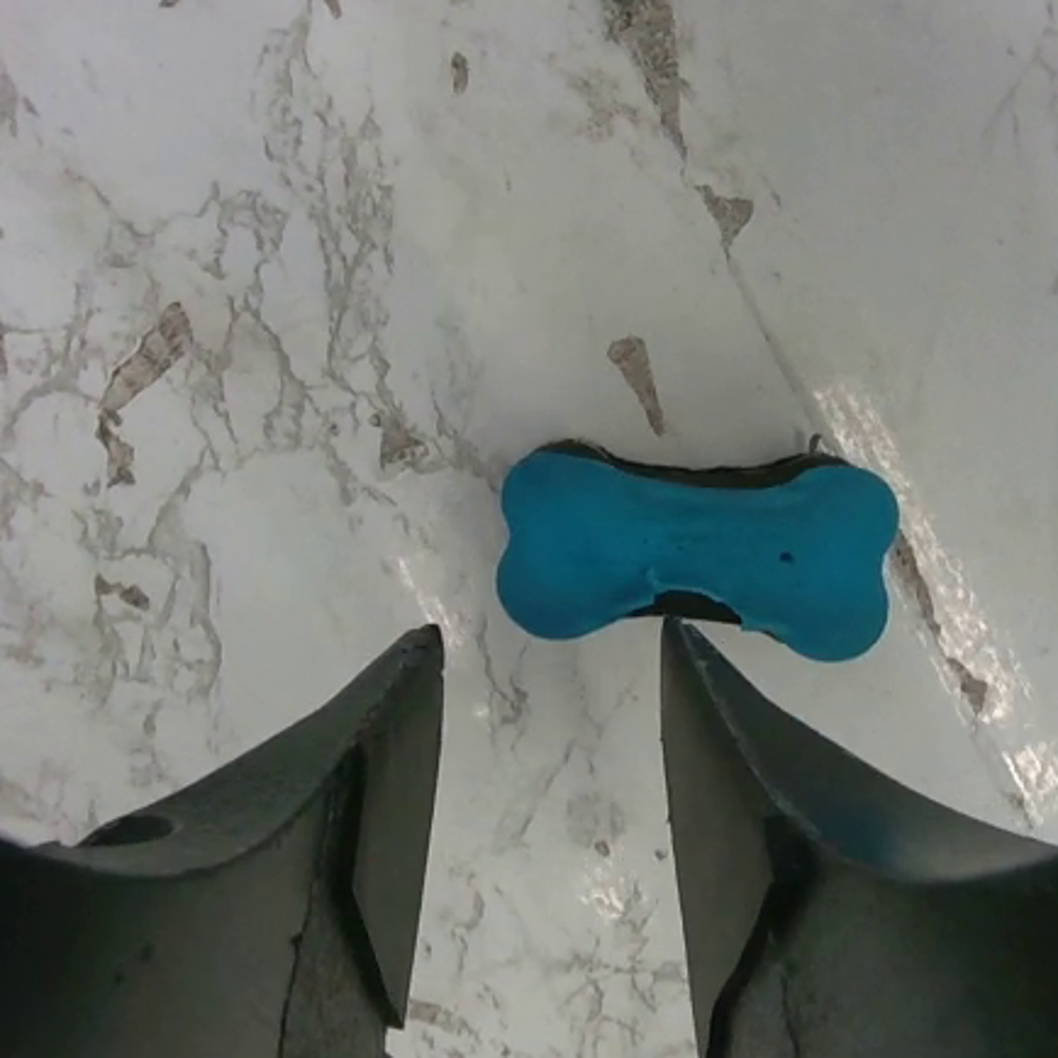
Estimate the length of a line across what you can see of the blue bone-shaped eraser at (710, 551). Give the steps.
Real size: about 6.9 cm
Endpoints: (510, 540), (882, 561)
Size in the image = sqrt((882 - 510)^2 + (561 - 540)^2) = 373 px
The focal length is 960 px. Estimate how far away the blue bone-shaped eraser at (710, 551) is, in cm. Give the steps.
Distance = focal length * real size / size in the image = 960 * 6.9 / 373 = 17.8 cm
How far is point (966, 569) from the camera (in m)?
0.19
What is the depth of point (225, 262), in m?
0.20
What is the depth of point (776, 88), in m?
0.18
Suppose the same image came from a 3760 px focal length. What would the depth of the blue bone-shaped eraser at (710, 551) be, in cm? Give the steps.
Distance = focal length * real size / size in the image = 3760 * 6.9 / 373 = 69.6 cm
